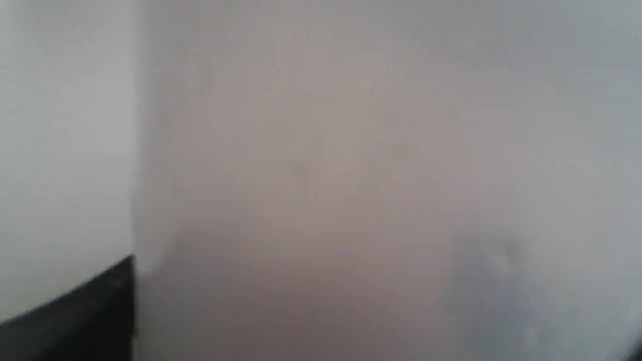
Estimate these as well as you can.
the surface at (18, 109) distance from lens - 22.5 cm.
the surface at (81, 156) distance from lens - 21.1 cm.
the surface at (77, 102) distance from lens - 24.6 cm.
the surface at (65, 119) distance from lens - 23.1 cm.
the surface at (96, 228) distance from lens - 17.8 cm.
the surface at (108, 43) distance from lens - 31.7 cm.
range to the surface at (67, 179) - 19.5 cm.
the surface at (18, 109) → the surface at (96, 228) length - 9.4 cm.
